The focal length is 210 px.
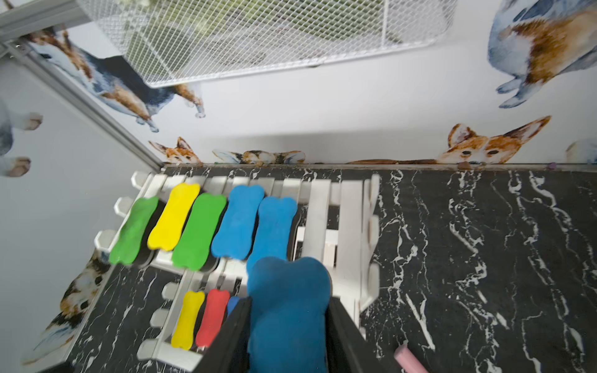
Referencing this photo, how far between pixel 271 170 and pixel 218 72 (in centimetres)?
35.5

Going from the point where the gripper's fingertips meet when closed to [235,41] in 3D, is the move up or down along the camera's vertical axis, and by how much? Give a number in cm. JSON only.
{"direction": "up", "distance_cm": 21.9}

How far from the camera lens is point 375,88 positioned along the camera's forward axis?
1.293 ft

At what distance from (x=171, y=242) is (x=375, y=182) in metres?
0.199

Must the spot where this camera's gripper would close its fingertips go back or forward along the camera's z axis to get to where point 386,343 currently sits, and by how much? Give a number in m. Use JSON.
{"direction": "back", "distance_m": 0.028}

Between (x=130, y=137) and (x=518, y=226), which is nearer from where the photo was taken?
(x=518, y=226)

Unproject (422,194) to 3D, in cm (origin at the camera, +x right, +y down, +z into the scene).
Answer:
(29.8, 1.1, 46.7)

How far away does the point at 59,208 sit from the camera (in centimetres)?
53.7

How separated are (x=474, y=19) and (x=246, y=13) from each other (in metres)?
0.309

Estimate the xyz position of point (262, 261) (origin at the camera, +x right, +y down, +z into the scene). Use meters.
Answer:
(-0.013, 0.032, 0.100)

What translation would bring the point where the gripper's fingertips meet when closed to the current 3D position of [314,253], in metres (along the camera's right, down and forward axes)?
(0.017, 0.002, 0.091)

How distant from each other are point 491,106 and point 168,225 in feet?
1.794

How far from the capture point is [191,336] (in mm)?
303

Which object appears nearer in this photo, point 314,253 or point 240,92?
point 314,253

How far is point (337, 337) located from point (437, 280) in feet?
1.377

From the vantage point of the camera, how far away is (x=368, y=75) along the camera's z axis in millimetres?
377

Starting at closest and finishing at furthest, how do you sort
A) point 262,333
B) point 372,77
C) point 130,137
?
point 262,333 < point 372,77 < point 130,137

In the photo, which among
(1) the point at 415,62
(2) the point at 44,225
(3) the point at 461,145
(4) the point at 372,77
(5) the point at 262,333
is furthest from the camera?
(2) the point at 44,225

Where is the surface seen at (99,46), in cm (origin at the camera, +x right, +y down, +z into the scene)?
(-39.3, -27.6, 43.3)

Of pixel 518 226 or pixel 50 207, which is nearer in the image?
pixel 518 226

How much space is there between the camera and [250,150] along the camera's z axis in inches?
24.45

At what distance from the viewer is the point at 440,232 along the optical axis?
1.381 feet

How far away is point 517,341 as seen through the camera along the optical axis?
1.058 ft

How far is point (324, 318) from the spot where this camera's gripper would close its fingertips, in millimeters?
14

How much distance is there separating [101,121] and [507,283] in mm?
1004

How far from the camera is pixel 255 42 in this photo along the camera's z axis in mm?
251

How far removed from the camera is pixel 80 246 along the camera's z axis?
1.921ft
